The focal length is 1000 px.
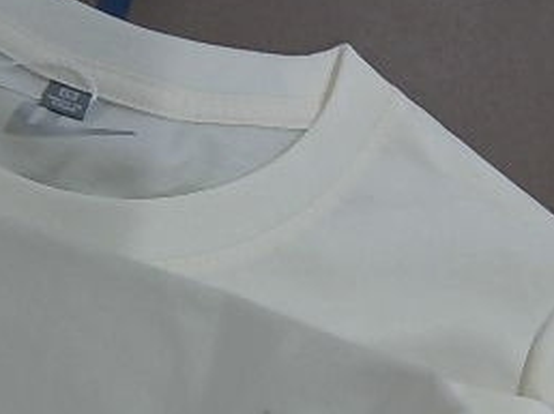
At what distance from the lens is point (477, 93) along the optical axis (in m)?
0.37

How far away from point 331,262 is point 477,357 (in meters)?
0.06

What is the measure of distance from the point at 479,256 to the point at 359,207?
0.05 meters

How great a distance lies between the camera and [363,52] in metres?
0.36

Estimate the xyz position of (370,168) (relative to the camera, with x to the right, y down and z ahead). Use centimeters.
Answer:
(3.3, -1.4, 35.5)

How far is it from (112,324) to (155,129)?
0.07m

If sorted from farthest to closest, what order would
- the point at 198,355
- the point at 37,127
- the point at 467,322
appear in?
the point at 467,322
the point at 37,127
the point at 198,355

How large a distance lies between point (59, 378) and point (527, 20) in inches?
8.55

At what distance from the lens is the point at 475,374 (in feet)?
1.15

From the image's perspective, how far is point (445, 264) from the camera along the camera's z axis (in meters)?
0.35

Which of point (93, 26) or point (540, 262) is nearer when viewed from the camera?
point (93, 26)

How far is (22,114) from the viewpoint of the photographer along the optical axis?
329mm

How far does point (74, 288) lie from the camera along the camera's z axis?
0.31 metres

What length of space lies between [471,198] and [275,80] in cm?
8.3

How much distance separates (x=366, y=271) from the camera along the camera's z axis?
34.8 cm

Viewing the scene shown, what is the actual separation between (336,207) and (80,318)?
0.10m

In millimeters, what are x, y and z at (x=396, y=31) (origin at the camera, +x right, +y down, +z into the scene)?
(44, -65, 367)

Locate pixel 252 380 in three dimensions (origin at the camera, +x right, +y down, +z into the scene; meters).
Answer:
(-0.007, 0.052, 0.299)

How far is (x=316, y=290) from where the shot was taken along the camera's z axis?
0.34 m

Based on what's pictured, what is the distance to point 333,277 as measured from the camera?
344 millimetres

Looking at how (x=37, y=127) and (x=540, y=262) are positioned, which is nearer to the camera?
(x=37, y=127)

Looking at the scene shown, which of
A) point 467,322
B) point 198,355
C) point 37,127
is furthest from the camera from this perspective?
point 467,322

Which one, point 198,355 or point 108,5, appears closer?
point 198,355
